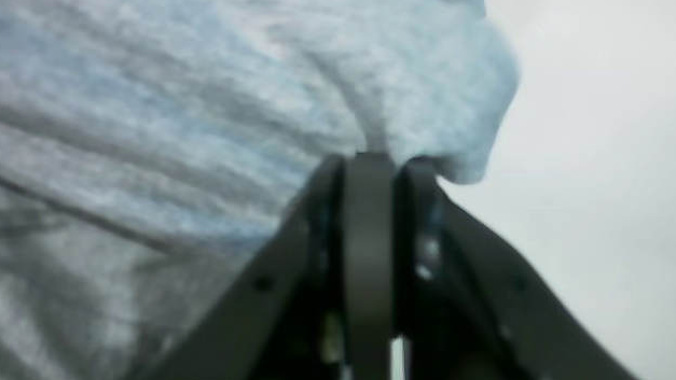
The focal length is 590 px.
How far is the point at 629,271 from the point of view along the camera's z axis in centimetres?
23.4

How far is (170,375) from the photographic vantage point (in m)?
0.069

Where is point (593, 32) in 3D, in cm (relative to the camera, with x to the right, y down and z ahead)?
(9.8, -6.0, 21.9)

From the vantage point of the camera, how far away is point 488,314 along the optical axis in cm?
7.4

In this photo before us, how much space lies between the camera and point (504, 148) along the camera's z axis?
0.723 ft

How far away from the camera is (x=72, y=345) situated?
170mm

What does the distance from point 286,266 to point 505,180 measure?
153mm

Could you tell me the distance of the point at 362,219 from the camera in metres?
0.094

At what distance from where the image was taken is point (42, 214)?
0.556 ft

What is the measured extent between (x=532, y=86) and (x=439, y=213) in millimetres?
143

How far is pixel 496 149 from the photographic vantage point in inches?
8.67

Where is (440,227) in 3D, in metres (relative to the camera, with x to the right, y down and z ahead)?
(0.016, 0.006, 0.092)

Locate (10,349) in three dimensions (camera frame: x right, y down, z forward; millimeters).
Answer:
(-86, 43, 169)

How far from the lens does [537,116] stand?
22.1cm

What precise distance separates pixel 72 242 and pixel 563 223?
171mm
